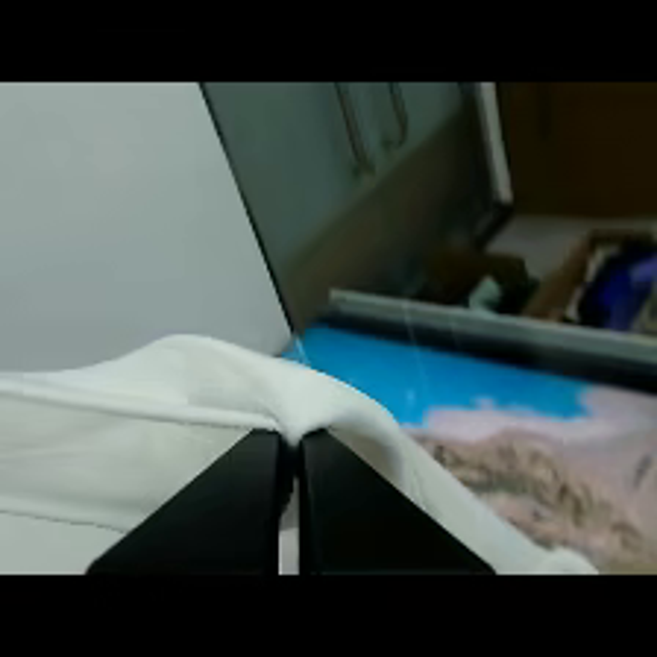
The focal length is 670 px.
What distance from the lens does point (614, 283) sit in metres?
1.386

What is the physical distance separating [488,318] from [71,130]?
814 millimetres

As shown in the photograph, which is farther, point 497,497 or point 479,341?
point 479,341

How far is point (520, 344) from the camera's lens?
4.018 ft

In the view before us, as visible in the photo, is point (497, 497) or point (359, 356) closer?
point (497, 497)

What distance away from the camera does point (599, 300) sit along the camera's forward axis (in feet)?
4.449

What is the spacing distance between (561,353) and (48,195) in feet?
2.893

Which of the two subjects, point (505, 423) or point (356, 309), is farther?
point (356, 309)

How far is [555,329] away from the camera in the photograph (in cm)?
119.4

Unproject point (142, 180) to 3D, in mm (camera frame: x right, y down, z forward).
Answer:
(-236, -303, 1109)

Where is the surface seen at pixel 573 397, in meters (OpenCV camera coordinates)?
(0.457, 0.053, 1.069)

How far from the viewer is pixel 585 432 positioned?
99.5 cm

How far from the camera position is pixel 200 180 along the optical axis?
1.192m

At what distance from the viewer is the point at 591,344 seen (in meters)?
1.146

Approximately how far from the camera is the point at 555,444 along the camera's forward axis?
0.978 metres

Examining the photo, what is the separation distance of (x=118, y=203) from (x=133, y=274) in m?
0.117

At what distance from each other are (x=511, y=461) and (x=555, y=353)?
301mm

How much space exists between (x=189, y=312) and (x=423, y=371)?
446 mm

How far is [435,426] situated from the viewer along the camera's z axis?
3.636 feet

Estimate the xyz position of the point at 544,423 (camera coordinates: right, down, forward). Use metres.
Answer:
(0.399, 0.093, 1.039)

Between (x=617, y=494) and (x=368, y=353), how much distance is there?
585 millimetres
